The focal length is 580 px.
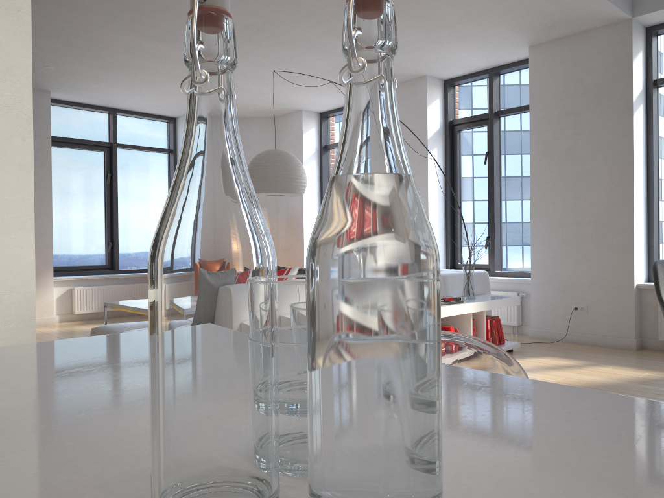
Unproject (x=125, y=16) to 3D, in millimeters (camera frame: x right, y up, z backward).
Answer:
(-1800, 2027, -5013)

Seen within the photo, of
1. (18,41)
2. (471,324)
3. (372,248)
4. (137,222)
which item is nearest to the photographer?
(372,248)

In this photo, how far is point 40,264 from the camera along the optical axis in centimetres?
731

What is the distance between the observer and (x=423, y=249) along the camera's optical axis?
0.26 meters

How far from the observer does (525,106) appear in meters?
6.37

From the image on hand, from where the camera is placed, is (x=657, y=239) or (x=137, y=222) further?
(x=137, y=222)

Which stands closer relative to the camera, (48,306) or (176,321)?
(176,321)

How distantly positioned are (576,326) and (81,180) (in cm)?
666

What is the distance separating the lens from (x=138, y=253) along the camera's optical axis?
8.68 m

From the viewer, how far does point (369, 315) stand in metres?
0.25

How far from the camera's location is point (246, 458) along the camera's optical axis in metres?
0.27

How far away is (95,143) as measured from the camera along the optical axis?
8.19 meters

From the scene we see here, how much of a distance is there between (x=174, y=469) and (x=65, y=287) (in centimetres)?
819

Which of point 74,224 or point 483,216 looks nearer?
point 483,216

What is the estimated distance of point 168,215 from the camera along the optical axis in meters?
0.28

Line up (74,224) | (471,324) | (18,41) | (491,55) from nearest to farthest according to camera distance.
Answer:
1. (18,41)
2. (471,324)
3. (491,55)
4. (74,224)

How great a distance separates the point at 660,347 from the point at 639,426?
5524mm

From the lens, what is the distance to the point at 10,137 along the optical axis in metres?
1.73

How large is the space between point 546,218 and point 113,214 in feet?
19.4

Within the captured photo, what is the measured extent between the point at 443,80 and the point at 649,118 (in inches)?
97.3

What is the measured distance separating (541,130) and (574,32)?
0.95 m

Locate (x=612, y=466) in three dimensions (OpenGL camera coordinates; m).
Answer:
(0.17, -0.13, -0.35)

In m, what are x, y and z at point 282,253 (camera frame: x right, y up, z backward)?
(-0.77, -0.08, -8.94)
